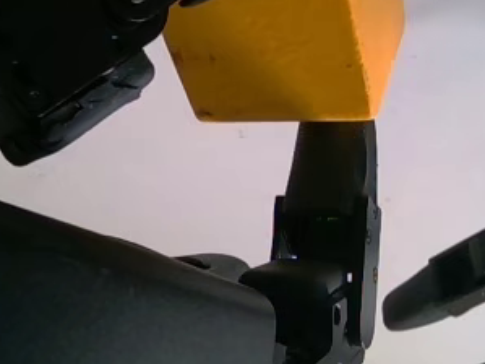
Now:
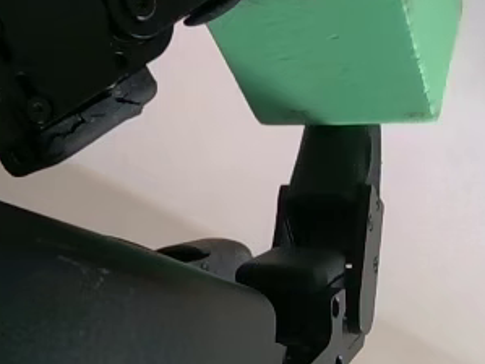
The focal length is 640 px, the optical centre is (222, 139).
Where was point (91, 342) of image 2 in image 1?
on the gripper
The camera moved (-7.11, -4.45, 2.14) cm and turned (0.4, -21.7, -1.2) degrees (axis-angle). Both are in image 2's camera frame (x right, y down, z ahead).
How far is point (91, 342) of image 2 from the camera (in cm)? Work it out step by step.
In image 1: it moves with the camera, so can't triangulate
Depth ≈ 6.8 cm
